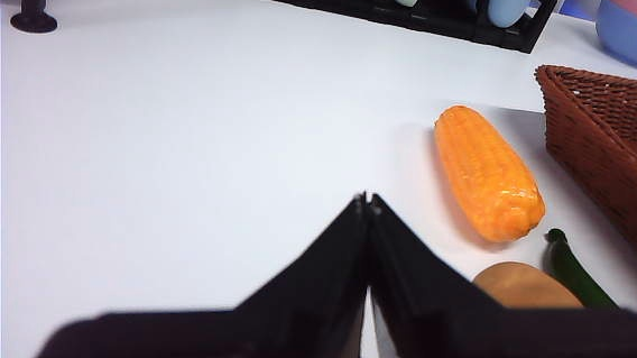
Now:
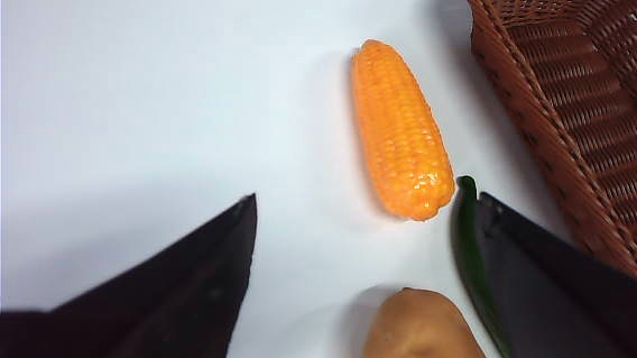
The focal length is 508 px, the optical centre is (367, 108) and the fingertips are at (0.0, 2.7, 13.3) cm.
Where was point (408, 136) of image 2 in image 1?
[494, 153]
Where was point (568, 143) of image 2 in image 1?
out of view
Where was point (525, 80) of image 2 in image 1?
[606, 135]
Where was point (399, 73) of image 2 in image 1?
[481, 118]
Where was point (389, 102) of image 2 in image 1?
[473, 133]
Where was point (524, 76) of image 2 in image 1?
[605, 133]
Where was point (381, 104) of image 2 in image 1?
[465, 136]
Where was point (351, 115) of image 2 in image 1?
[434, 164]
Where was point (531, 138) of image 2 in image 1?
[620, 210]
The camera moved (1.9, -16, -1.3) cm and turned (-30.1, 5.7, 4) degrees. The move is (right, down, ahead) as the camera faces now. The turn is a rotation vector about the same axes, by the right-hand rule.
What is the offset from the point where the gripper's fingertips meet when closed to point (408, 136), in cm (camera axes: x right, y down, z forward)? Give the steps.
Same point in image 1: (494, 153)
Lens distortion: small
Without the rotation = (494, 153) rotated by (30.1, -5.7, -4) degrees = (444, -136)
Parallax in y = -136 − 136 = -272 px
Pixels from centre = -136 − 108 = -244 px
Depth = (focal length × move down − pixels from centre × move ahead) ÷ parallax = (508 × (-16) − (-244) × (-1.3)) ÷ (-272) = (-8128 − 317.2) ÷ (-272) = -8445.2 ÷ (-272) = 31.0 cm
Right of the camera = (x − centre x) × depth ÷ focal length = (408 − 367) × 31.0 ÷ 508 = 2.5 cm
Down from the camera = (y − centre y) × depth ÷ focal length = (136 − 108) × 31.0 ÷ 508 = 1.7 cm
From the fingertips = (right, down, depth) − fingertips = (2.5, 1.7, 31.0) − (0.0, 2.7, 13.3) = (2.5, -1.0, 17.7) cm
Would the fingertips close on that exact spot? no
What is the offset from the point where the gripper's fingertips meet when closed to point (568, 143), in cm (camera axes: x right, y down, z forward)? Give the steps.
Same point in image 1: out of view, so can't triangulate
Depth by eye ≈ 32.5 cm
Right of the camera = (x − centre x) × depth ÷ focal length = (568 − 367) × 32.5 ÷ 508 = 12.9 cm
Down from the camera = (y − centre y) × depth ÷ focal length = (143 − 108) × 32.5 ÷ 508 = 2.2 cm
From the fingertips = (right, down, depth) − fingertips = (12.9, 2.2, 32.5) − (0.0, 2.7, 13.3) = (12.9, -0.5, 19.2) cm
Would the fingertips close on that exact spot? no
